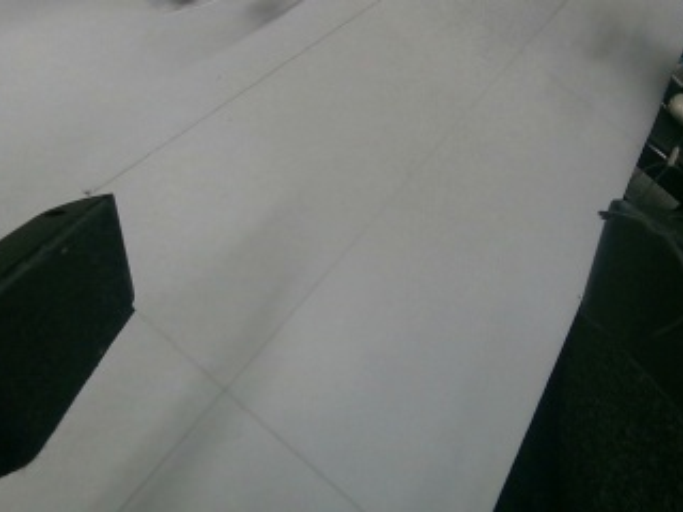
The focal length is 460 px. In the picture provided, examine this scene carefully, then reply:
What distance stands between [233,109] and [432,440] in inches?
6.82

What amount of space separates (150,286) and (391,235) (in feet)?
0.355

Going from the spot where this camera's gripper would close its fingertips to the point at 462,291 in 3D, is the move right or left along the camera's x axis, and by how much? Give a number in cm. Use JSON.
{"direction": "right", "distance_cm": 4.9}

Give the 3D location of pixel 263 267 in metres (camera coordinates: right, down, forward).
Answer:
(-0.032, 0.005, 0.190)

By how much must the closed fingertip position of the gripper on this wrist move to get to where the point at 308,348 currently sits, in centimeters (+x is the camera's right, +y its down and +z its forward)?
(-1.9, 3.0, 6.8)

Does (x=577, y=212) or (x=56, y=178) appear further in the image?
(x=577, y=212)

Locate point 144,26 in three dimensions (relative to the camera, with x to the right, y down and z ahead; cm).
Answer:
(-10.0, -11.7, 22.9)

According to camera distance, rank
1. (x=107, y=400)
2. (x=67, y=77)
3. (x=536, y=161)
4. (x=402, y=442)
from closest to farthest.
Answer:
(x=107, y=400) → (x=402, y=442) → (x=67, y=77) → (x=536, y=161)

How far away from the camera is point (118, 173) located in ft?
0.620

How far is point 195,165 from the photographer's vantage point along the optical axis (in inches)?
7.97

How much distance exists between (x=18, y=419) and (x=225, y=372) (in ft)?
0.359

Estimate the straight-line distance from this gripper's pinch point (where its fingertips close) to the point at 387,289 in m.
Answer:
0.092

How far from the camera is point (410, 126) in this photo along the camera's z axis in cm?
25.6

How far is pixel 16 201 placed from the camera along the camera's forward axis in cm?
17.0

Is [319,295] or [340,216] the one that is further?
[340,216]

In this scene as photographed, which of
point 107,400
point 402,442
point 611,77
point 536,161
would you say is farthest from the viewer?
point 611,77

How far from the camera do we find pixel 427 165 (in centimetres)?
24.7

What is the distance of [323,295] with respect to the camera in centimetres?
19.3

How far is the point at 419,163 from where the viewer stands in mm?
245

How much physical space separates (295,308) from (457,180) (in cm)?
11.9

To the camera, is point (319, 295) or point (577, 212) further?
point (577, 212)

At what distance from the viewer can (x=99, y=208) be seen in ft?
0.251

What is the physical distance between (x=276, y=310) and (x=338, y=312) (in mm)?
26

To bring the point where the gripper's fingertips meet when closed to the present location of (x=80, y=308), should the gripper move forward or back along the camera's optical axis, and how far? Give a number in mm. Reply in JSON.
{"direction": "back", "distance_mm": 42}

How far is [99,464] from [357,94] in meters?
0.209

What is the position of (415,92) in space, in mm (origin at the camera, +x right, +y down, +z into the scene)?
(43, -95, 269)

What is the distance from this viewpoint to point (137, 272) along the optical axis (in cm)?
17.2
